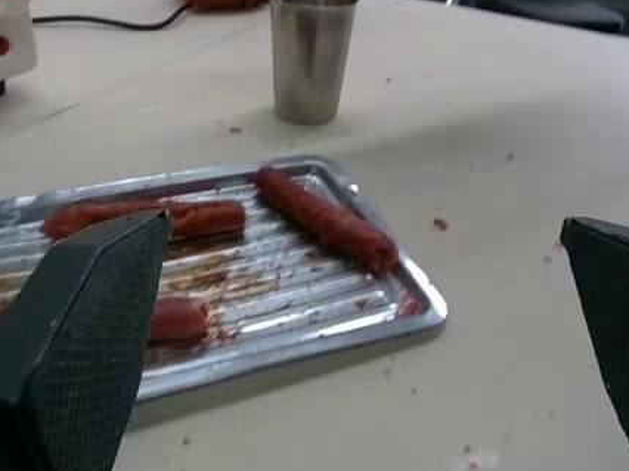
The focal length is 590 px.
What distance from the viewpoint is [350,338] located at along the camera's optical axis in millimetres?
240

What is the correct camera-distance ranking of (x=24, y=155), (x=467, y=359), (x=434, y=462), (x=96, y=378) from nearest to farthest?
(x=96, y=378), (x=434, y=462), (x=467, y=359), (x=24, y=155)

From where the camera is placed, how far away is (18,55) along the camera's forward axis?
0.405 meters

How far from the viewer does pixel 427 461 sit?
8.01 inches

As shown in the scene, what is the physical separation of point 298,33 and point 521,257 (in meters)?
0.212

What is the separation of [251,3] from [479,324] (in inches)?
21.33

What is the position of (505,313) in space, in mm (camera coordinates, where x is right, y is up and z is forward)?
(87, -36, 267)

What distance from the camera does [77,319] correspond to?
6.8 cm

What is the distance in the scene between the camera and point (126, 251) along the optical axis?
0.275 ft

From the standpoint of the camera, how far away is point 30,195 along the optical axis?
12.51 inches

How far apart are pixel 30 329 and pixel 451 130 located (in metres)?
0.404

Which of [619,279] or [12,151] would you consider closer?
[619,279]

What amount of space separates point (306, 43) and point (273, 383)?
255mm

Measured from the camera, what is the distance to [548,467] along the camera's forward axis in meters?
0.203

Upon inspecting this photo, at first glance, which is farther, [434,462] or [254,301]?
[254,301]

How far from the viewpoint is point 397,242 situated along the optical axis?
1.007ft

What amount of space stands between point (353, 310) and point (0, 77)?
308 mm

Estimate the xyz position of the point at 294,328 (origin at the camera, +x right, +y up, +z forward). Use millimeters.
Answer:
(-8, -39, 247)

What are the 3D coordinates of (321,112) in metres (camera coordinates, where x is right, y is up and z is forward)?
(0.005, 0.091, 0.428)

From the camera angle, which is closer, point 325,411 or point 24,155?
point 325,411

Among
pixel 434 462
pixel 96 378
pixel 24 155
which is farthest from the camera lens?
pixel 24 155

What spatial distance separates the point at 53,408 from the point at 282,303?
0.650 ft

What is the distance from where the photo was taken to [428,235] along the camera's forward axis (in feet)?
1.037
